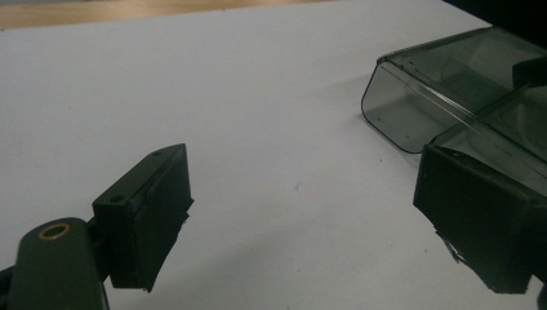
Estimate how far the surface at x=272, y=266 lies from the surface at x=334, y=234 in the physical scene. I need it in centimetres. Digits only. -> 3.9
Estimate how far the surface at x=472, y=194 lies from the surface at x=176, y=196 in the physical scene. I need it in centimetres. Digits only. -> 8.5
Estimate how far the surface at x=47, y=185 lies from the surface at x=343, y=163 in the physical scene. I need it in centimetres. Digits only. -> 17.0
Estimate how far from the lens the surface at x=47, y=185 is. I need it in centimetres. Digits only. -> 14.4
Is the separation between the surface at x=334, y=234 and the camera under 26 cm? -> yes
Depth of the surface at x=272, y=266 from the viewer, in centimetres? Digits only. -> 13.4
